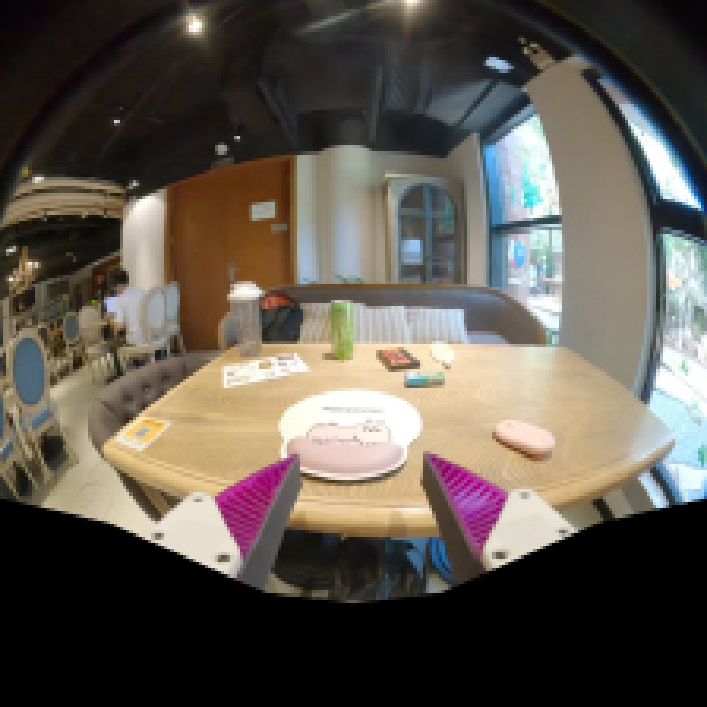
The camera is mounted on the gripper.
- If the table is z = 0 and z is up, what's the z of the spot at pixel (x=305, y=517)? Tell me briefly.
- It's 0 millimetres up.
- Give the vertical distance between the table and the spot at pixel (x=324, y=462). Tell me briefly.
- Its height is 19 millimetres.
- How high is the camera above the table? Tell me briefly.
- The camera is at 258 millimetres.
